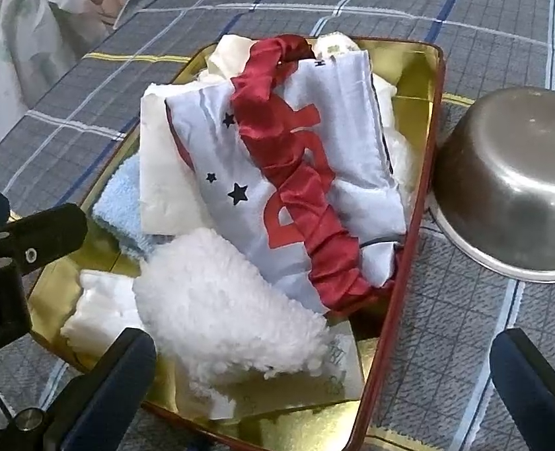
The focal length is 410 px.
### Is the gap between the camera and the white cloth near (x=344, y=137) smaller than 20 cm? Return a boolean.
True

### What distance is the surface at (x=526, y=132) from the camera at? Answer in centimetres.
17.3 cm

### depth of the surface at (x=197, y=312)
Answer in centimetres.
13.3 cm

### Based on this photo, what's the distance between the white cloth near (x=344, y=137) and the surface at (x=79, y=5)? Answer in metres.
0.876 m

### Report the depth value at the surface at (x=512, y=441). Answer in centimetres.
13.3 cm

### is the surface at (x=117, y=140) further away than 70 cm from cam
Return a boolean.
False

